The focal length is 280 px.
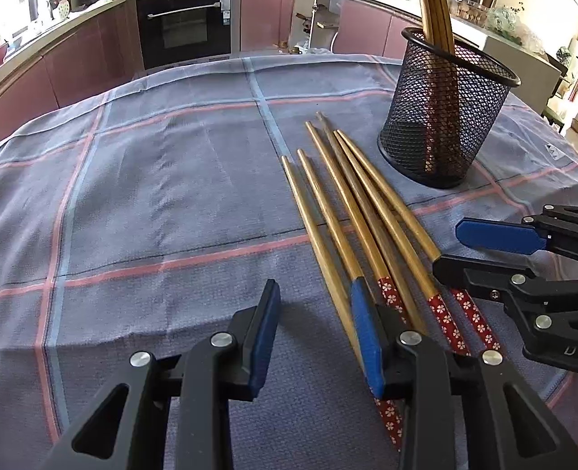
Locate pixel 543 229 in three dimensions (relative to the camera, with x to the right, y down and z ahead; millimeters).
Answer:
(146, 0, 110)

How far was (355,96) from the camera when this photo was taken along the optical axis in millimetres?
248

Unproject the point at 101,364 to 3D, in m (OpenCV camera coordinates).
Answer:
(-0.092, 0.063, 0.100)

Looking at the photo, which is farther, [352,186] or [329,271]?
[352,186]

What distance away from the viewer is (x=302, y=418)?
0.098m

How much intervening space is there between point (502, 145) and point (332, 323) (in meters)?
0.268

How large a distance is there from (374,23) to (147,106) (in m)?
1.024

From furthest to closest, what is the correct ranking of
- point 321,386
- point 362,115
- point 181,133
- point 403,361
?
1. point 362,115
2. point 181,133
3. point 321,386
4. point 403,361

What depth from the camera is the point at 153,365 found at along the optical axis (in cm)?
6.9

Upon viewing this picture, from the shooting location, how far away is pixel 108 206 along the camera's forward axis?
0.155 metres

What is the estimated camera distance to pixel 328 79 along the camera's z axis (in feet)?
0.870

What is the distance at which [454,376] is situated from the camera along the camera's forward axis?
6.2 cm

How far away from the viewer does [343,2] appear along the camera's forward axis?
951 millimetres

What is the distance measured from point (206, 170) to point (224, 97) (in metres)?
0.103

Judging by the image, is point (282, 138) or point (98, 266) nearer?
point (98, 266)

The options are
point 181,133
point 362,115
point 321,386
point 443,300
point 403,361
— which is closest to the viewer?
point 403,361

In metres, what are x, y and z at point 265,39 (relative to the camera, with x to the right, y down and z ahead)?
(-0.235, -1.611, 1.899)

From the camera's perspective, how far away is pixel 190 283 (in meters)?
0.132

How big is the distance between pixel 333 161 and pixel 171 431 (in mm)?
188

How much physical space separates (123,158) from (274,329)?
0.172 meters

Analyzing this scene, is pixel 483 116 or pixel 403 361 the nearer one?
pixel 403 361

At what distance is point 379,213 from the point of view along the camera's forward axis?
6.35 inches

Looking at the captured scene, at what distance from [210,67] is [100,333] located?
275 millimetres
